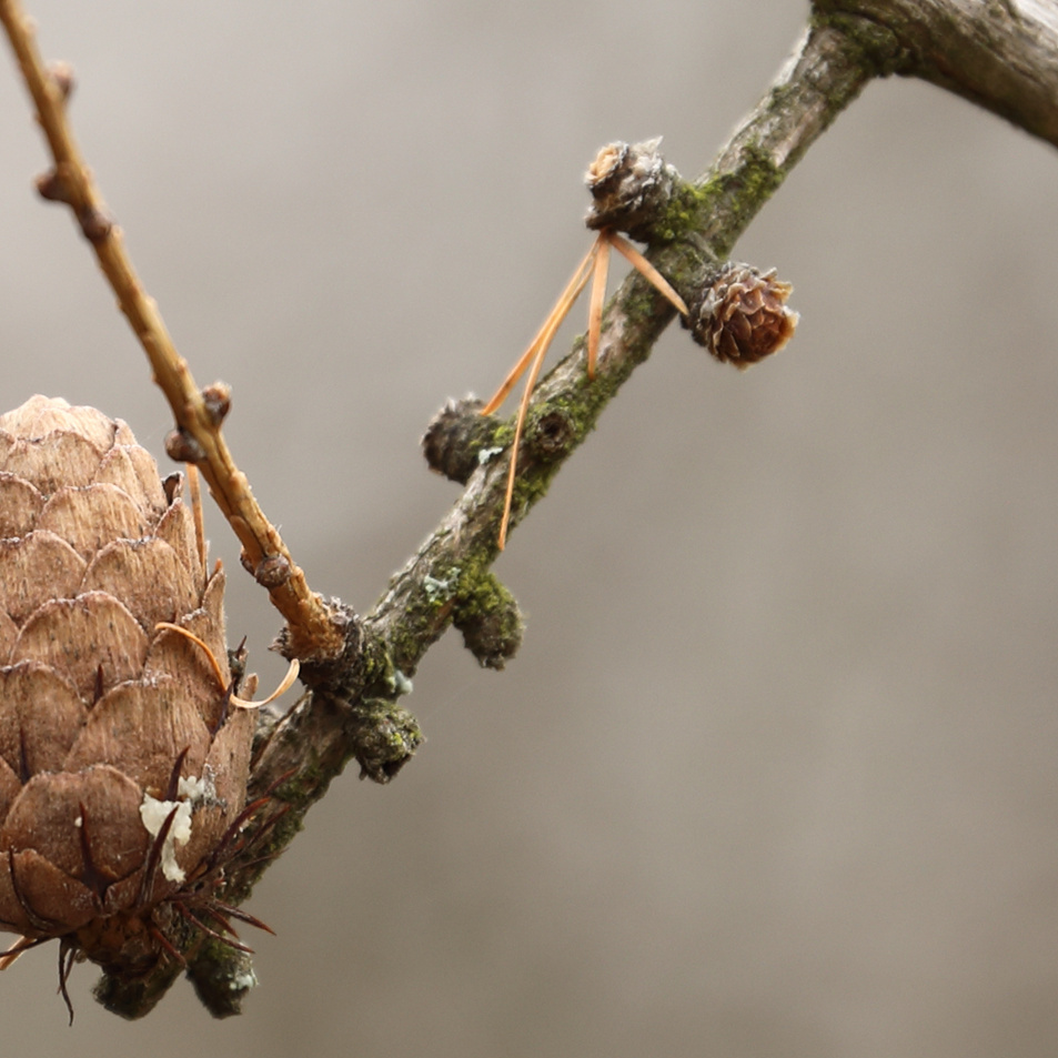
Setting the branch with moss at pixel (x=482, y=465) against the orange pine needle at pixel (x=542, y=332), the bigger one is the branch with moss.
The estimated depth of the orange pine needle at pixel (x=542, y=332) from the camera is 9.3 cm.
Along the camera's viewing axis, the branch with moss at pixel (x=482, y=465) is 9.5 cm out.
